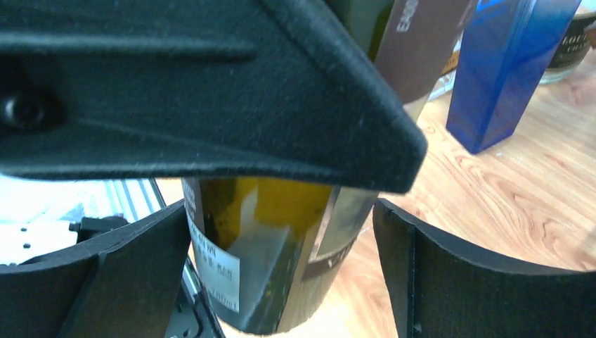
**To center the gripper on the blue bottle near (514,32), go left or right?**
Confirmed: right.

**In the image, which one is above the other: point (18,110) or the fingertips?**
In the image, point (18,110) is above the fingertips.

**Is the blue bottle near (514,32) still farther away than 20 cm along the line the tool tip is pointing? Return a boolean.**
false

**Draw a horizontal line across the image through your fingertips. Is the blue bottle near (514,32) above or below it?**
The blue bottle near (514,32) appears above the fingertips in the image.

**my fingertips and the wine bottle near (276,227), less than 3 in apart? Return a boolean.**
true

